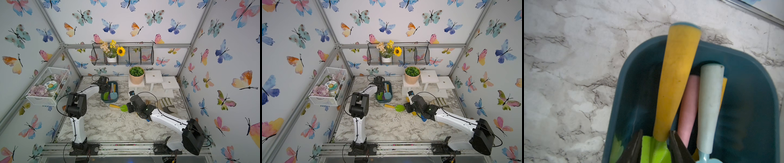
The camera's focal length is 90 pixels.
Of the storage box near 752,79 and the point at 581,132, nearest the camera position is the storage box near 752,79.
From the camera's viewpoint, the closer of the point at 757,37 and the point at 581,120 is the point at 581,120.
The light-blue shovel near 710,105 sits 11cm from the camera.
